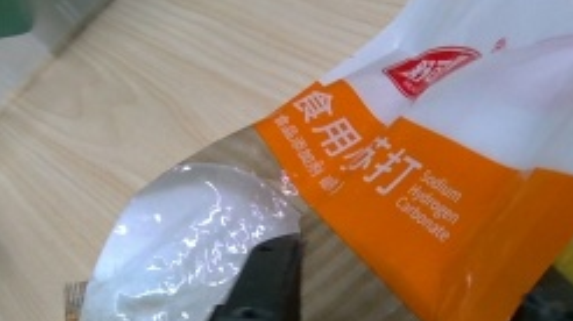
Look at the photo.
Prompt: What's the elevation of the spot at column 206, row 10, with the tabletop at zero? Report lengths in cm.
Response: Around 0 centimeters.

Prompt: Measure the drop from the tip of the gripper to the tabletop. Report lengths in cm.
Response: Around 4 centimeters.

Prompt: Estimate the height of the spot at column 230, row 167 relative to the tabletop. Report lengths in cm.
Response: Around 3 centimeters.

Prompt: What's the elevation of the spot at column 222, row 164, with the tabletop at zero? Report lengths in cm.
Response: Around 3 centimeters.

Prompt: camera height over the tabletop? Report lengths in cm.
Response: Around 14 centimeters.

